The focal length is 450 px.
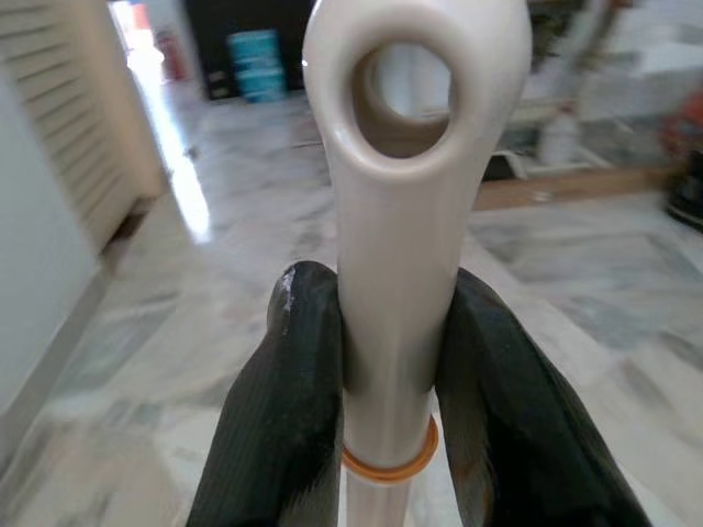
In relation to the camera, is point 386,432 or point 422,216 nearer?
point 422,216

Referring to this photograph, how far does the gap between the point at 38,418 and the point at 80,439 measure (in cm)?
13.5

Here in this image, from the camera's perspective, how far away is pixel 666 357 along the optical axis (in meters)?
0.990

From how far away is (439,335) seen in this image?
8.3 cm

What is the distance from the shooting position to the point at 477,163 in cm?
6.3

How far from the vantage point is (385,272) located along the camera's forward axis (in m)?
0.070

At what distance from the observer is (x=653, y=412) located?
34.99 inches

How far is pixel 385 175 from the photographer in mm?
61

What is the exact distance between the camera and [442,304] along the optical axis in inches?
3.06

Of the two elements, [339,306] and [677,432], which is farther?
[677,432]

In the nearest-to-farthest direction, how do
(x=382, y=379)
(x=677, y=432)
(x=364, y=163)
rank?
(x=364, y=163), (x=382, y=379), (x=677, y=432)

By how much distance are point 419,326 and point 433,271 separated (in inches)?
0.45

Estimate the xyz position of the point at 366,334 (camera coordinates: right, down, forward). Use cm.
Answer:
(0.2, 1.2, 7.8)

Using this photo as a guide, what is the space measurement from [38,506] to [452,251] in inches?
42.31

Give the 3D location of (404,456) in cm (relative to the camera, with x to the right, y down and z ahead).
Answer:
(1.1, 4.4, 10.2)

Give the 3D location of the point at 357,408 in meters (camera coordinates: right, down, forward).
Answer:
(0.000, 0.029, 0.092)

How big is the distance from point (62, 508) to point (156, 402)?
243mm

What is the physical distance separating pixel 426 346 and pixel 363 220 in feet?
0.095

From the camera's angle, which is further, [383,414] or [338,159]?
[383,414]

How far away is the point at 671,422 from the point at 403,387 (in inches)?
40.76

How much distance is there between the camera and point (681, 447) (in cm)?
84.0

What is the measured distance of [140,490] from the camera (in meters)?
0.842

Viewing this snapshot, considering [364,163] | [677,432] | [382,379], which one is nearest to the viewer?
[364,163]
